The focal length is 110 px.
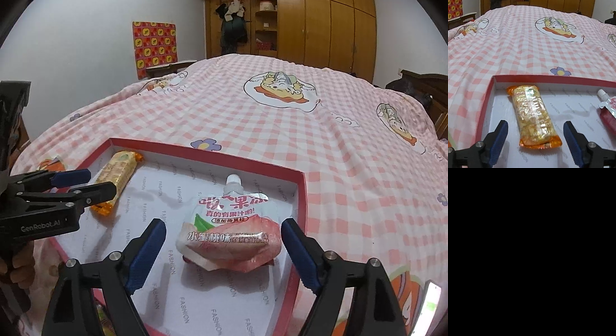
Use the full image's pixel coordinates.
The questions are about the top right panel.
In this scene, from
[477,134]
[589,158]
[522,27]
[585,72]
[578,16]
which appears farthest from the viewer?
[578,16]

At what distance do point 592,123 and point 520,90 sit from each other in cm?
12.8

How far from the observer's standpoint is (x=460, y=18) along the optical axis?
130.0 centimetres

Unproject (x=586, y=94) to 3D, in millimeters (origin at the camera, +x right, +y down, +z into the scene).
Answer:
(105, 18, 196)

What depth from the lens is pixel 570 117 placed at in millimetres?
160

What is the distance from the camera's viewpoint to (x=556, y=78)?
18.1 cm

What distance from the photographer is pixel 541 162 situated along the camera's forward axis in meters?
0.113

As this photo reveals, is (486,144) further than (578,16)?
No

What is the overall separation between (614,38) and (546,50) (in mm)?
808

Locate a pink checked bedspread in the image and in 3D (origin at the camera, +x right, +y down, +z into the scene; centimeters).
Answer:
(521, 46), at (-3.3, -11.9, 33.6)

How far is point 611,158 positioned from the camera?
5.3cm

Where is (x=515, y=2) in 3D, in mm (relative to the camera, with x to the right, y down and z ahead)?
(-454, -2184, 2374)

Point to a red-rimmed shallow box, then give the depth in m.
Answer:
(486, 100), 0.143 m

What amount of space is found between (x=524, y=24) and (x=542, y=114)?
0.526m

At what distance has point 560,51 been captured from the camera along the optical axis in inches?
14.22

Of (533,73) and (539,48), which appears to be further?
(539,48)

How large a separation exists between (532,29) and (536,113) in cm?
47.1

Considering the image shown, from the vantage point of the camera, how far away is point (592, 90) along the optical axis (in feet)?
0.651

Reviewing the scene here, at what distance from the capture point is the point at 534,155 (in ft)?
0.388

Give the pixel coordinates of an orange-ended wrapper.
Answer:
[533, 115]
